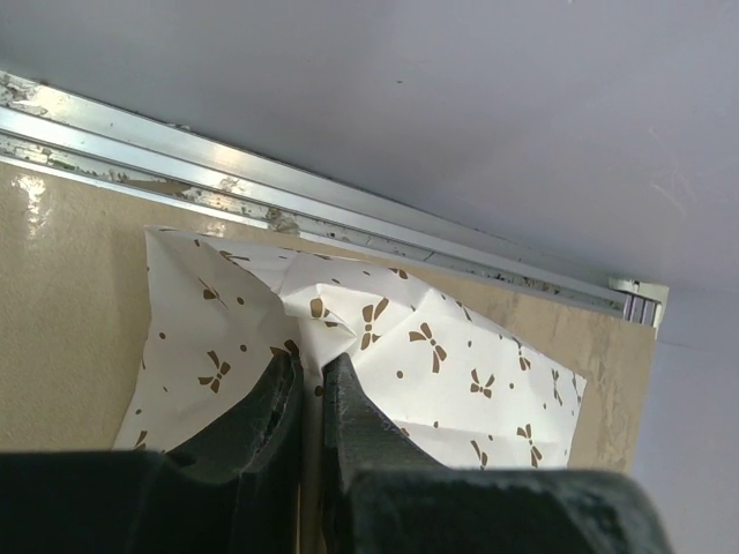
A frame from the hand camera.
pixel (359, 34) or pixel (657, 495) in front ... Pixel (359, 34)
nearer the camera, pixel (442, 522) or pixel (420, 433) ... Pixel (442, 522)
range pixel (420, 433) to pixel (657, 495) ... 19.6 inches
pixel (178, 308) distance to camera ... 7.0 inches
camera-to-pixel (162, 384) distance ... 7.3 inches
pixel (178, 308) → pixel (162, 384) length ... 1.3 inches
